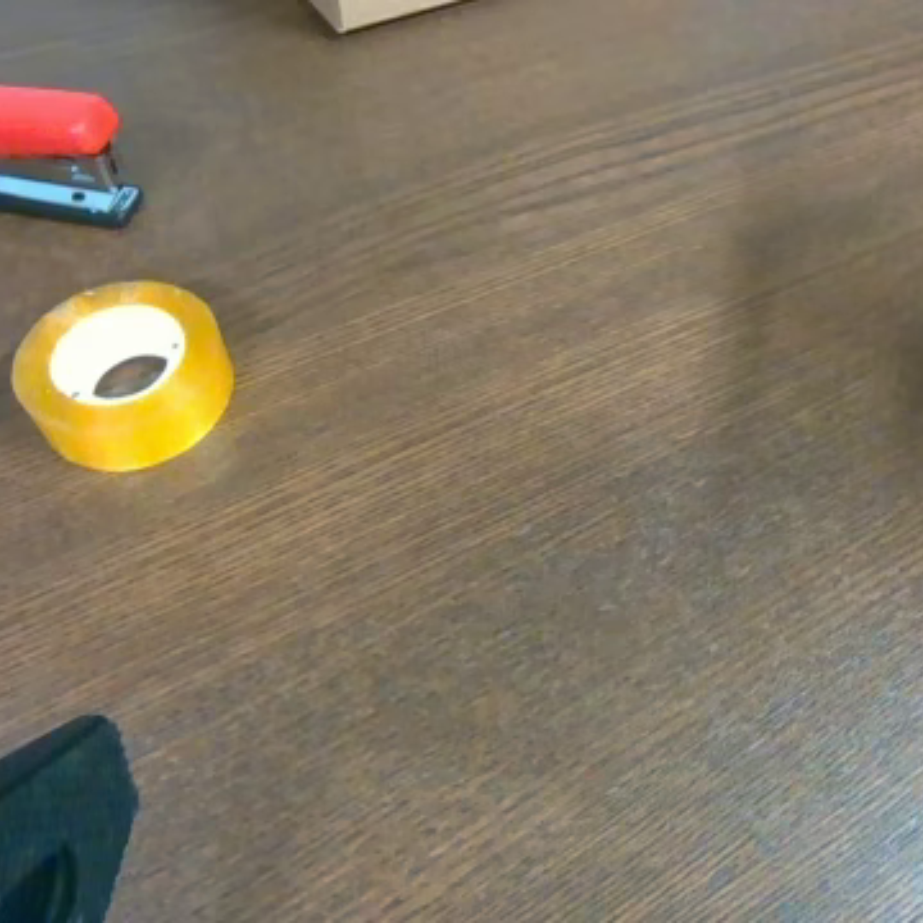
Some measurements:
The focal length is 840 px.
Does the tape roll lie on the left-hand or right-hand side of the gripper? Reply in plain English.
To center on the tape roll, the arm must translate left.
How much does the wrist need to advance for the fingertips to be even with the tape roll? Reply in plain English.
In the gripper's forward direction, the gap from the tips to the tape roll measures 6.4 inches.
